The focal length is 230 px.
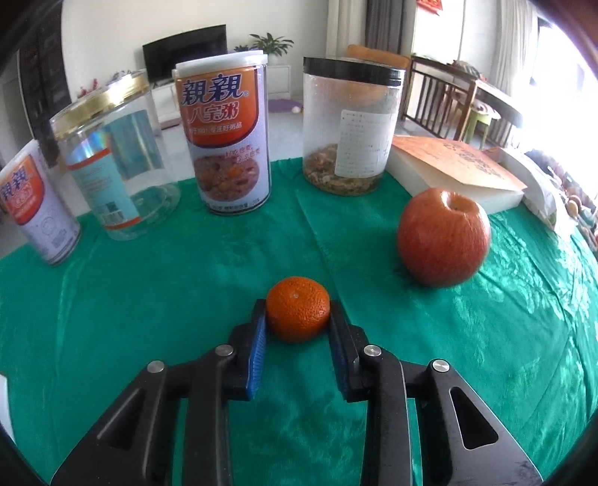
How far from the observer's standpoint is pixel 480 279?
0.141m

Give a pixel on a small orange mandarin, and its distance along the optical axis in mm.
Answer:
(298, 308), 103 mm

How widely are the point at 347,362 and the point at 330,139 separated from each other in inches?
6.31

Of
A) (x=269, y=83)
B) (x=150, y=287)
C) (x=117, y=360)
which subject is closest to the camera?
(x=117, y=360)

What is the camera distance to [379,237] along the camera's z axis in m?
0.167

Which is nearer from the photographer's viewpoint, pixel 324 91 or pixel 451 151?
pixel 324 91

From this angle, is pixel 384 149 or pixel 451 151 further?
pixel 451 151

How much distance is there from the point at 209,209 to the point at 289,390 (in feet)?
0.491

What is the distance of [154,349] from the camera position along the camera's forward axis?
4.25 inches

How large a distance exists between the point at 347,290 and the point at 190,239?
120 millimetres

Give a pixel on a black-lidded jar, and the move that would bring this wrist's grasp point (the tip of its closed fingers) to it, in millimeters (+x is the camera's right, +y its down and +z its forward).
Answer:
(350, 127), offset (41, -126, 24)

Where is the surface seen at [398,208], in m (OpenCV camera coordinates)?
(0.091, -0.035, 0.190)

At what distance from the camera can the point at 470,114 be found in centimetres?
110.1

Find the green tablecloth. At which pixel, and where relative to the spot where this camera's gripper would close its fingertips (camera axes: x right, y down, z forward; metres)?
[150,284], offset (-0.102, -0.009, 0.006)

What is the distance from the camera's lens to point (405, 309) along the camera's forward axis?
0.423 ft

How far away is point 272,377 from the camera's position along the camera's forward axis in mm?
104

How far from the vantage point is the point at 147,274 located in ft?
0.462

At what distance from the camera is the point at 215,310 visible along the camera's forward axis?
0.128 m

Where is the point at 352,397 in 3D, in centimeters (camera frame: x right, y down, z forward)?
(1.8, 4.9, 6.3)

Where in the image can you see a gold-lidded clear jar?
(116, 157)

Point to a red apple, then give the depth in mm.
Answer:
(444,236), 111 mm

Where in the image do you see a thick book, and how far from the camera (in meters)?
(456, 172), 0.168 meters

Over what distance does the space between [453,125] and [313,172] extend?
6.084 ft
